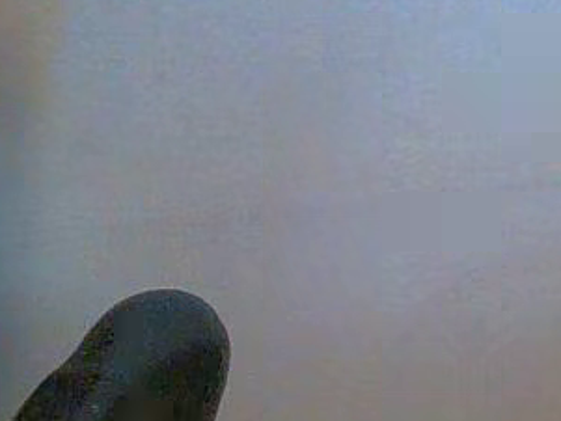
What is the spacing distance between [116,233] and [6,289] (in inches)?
2.31

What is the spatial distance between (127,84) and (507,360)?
28.6 cm

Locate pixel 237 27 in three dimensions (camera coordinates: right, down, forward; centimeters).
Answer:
(-1.7, -7.7, 33.6)

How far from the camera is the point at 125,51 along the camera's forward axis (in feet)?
1.095

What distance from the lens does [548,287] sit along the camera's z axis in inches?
17.47

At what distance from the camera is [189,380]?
0.092 meters

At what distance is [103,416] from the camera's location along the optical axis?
0.072 metres

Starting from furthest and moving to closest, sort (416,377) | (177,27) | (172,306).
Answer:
1. (416,377)
2. (177,27)
3. (172,306)

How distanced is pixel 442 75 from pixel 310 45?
2.62 inches

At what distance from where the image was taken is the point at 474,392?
1.568 ft

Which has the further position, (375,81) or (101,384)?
(375,81)

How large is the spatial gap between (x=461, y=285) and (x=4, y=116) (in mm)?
251

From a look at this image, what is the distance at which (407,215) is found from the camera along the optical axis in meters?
0.402

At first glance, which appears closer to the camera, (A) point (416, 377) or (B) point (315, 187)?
(B) point (315, 187)

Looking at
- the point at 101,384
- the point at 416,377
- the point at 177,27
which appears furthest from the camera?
the point at 416,377

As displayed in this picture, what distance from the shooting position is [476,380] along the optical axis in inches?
18.64

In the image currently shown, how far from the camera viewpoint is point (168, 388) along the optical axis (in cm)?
8.5

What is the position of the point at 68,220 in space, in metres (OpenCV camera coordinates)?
(-0.096, 0.006, 0.367)

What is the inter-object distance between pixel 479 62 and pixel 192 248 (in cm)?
16.6

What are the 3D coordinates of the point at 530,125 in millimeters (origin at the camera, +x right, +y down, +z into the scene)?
(129, -44, 386)

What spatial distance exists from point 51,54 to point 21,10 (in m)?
0.020

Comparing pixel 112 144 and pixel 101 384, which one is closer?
pixel 101 384

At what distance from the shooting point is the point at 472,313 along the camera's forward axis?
1.460 ft
